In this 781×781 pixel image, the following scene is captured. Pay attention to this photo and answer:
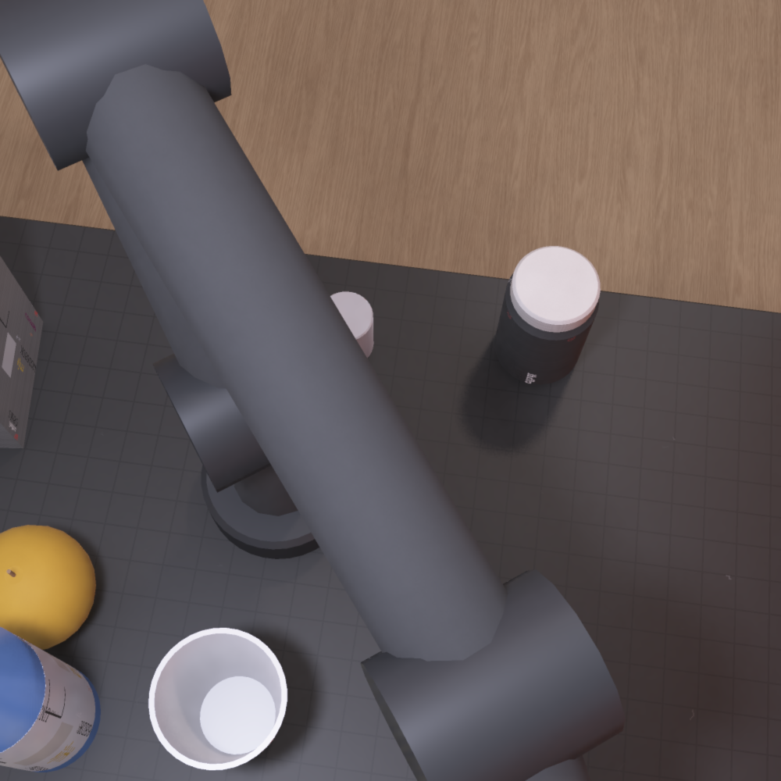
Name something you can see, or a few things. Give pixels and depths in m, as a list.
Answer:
- cup (218,699): 0.714 m

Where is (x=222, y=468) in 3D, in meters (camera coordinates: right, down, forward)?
(-0.086, 0.040, 0.577)

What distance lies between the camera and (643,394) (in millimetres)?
797

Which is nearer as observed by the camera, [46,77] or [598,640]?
[46,77]

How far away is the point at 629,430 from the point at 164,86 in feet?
1.45

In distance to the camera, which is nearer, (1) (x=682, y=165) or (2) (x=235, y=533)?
(2) (x=235, y=533)

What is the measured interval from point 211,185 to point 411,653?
205 mm

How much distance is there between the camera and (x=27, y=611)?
671mm

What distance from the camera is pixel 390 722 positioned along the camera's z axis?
0.47 meters

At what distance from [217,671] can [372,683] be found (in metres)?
0.26

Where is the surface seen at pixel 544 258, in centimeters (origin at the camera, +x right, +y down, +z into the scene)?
(9.9, -8.5, 72.2)

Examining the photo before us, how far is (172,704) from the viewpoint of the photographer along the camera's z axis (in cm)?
65.6

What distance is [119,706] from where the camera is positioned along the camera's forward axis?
71.6cm

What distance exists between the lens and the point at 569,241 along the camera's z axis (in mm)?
1635

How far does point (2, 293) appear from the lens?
72.9cm

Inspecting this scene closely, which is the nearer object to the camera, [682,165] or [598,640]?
[598,640]

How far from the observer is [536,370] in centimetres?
77.0

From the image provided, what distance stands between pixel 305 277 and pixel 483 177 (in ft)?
4.09
